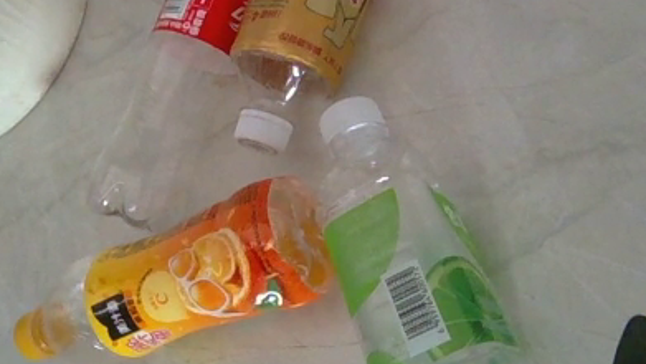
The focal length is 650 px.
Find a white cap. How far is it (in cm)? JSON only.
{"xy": [354, 111], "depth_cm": 32.6}
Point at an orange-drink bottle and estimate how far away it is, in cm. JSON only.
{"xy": [248, 257], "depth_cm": 30.0}
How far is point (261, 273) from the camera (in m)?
0.301
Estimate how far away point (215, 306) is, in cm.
31.7
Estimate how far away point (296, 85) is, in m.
0.366
